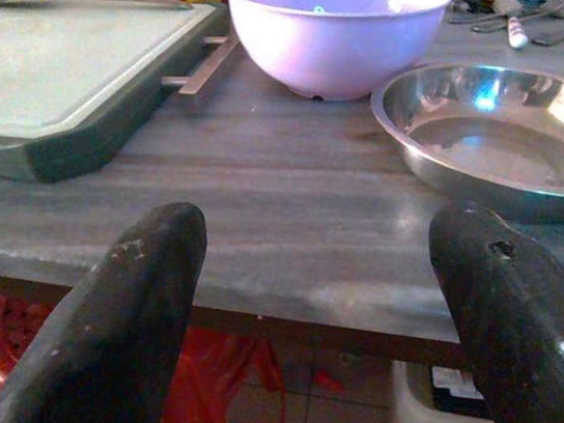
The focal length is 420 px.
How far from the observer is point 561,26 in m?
0.417

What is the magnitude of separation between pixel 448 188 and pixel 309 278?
82mm

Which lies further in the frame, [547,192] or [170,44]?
[170,44]

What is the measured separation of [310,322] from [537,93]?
20.3cm

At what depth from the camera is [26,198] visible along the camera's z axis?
19.2 centimetres

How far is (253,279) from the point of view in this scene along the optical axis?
16.0cm

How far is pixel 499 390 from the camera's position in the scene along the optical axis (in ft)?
0.229

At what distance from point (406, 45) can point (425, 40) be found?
0.045ft

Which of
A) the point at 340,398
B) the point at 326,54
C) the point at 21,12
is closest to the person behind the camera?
the point at 326,54

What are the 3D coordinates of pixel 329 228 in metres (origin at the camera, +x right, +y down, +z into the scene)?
(0.020, 0.007, 0.178)

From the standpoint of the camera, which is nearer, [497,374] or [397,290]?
[497,374]

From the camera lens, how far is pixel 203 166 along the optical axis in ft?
0.701

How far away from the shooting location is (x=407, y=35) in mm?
226

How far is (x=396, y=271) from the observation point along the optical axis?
159mm

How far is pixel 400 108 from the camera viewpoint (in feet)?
0.765

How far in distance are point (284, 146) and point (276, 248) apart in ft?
0.254

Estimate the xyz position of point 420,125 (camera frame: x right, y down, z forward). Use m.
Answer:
(0.079, -0.049, 0.237)

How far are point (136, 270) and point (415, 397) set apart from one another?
2.228ft

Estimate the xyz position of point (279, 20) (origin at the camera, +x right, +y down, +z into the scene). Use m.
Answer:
(-0.001, -0.107, 0.234)

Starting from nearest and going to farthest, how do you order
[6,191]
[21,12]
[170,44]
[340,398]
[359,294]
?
[359,294]
[6,191]
[170,44]
[21,12]
[340,398]

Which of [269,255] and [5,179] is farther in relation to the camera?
[5,179]

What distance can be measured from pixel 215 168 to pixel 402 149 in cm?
9.2

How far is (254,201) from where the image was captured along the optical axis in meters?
0.192
